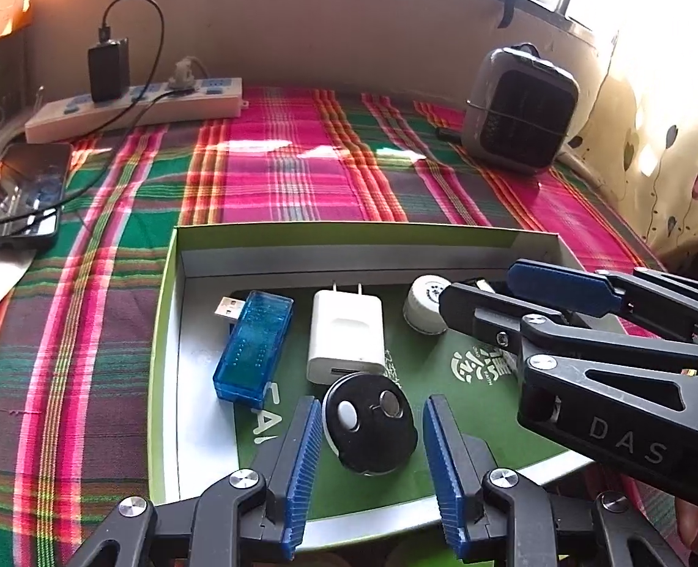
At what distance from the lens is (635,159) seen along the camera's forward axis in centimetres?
46.0

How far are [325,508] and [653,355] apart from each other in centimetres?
12.3

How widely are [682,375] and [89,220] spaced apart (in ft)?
1.012

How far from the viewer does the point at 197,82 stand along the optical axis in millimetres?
358

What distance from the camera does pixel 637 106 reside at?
17.27 inches

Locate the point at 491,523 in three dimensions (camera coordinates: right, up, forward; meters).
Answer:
(0.029, -0.050, 0.063)

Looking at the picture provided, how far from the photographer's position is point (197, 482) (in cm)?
12.1

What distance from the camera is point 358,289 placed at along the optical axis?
20.8cm

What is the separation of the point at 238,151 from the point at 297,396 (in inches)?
8.95

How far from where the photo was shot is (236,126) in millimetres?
334

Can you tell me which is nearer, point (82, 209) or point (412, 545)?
point (412, 545)

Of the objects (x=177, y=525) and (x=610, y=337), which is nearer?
(x=177, y=525)

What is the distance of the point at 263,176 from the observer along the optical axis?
10.91 inches

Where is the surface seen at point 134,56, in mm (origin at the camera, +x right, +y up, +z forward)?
(-298, 318, 390)

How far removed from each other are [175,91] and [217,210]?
0.652ft

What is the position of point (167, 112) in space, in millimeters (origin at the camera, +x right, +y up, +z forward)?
(-185, 175, 324)

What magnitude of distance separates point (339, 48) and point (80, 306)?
45.4cm

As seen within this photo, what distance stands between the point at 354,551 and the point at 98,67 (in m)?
0.450

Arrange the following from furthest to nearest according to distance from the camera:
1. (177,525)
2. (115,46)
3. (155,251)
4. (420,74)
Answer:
(420,74)
(115,46)
(155,251)
(177,525)

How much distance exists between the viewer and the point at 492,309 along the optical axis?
124mm

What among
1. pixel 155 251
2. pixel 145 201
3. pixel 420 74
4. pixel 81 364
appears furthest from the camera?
pixel 420 74

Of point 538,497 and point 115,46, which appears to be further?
point 115,46

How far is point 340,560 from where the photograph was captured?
9.6 centimetres
